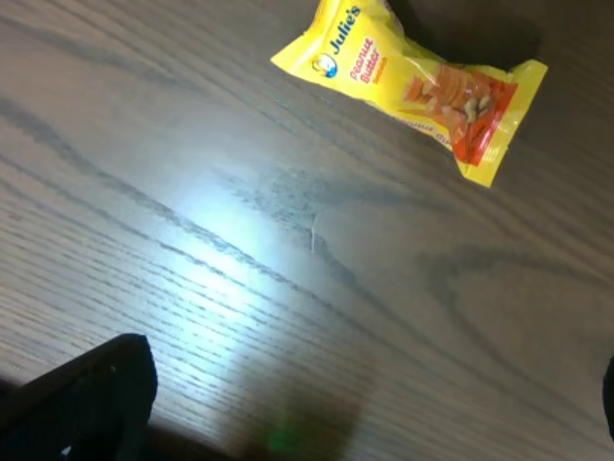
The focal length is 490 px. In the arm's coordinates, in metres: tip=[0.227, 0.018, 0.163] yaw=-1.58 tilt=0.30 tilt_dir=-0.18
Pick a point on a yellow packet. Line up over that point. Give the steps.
Yellow packet: at (461, 103)
Spot straight below the gripper: (357, 201)
Offset right in the picture ≈ 0.048 m
Offset up in the picture ≈ 0.051 m
Picture right, in the arm's axes = (cos(yaw), sin(yaw)) = (cos(-1.58), sin(-1.58)) = (-0.009, -1.000)
Picture up, in the arm's axes = (-sin(yaw), cos(yaw)) = (1.000, -0.009)
Move = offset right × picture right + offset up × picture up = 0.048 × (-0.009, -1.000) + 0.051 × (1.000, -0.009) = (0.051, -0.048) m
Goal = tip + move = (0.227, 0.018) + (0.051, -0.048) = (0.278, -0.030) m
Distance to move = √(0.051² + (-0.048)²) = 0.070 m
Lined up before moving (within 0.02 m)? 0.070 ≥ 0.02, so no
